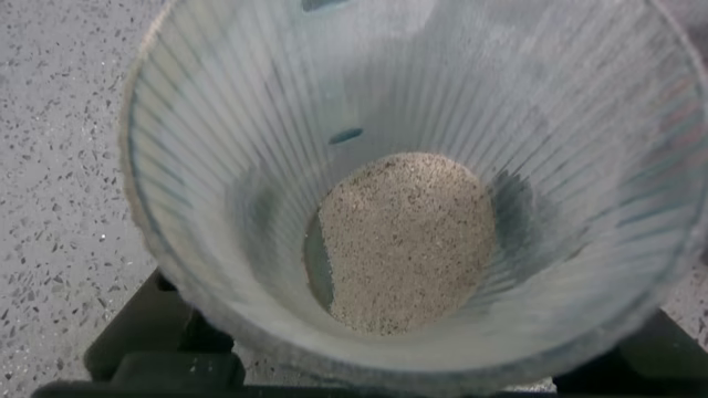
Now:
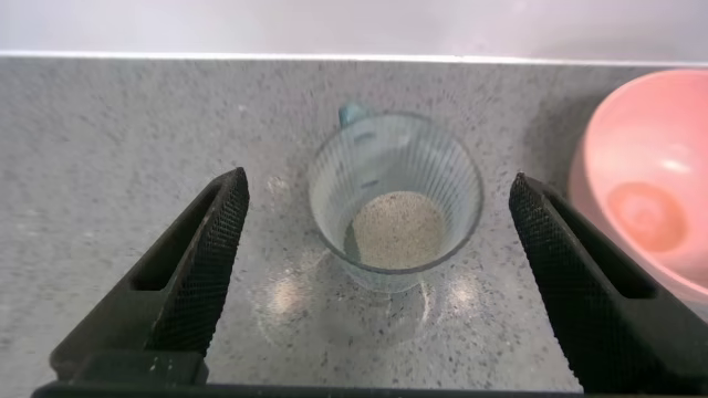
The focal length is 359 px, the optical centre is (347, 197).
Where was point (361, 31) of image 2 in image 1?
out of view
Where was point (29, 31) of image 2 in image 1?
out of view
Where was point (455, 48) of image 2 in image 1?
out of view
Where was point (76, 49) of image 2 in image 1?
out of view
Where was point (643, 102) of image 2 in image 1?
out of view
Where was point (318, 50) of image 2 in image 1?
out of view
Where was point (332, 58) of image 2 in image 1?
out of view
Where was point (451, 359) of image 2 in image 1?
out of view
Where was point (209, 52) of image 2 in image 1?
out of view
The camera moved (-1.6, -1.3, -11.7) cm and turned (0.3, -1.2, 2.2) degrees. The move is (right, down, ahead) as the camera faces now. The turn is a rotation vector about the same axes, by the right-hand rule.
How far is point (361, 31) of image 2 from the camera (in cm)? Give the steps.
In image 1: out of view, so can't triangulate
Depth ≈ 31.6 cm
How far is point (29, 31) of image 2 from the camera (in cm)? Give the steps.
In image 1: out of view, so can't triangulate
Depth ≈ 35.0 cm
